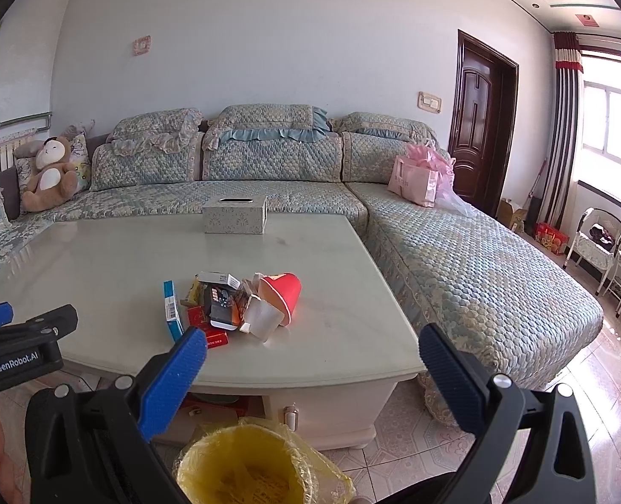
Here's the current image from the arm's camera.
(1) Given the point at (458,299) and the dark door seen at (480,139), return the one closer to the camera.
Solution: Should be the point at (458,299).
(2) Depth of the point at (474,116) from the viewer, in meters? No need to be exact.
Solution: About 2.19 m.
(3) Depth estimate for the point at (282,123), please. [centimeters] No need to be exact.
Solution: Somewhere near 161 cm.
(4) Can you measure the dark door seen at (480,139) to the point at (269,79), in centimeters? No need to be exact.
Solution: That's roughly 236 cm.
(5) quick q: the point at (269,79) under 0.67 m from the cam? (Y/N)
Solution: N
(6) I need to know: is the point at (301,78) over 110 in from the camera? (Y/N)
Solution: N
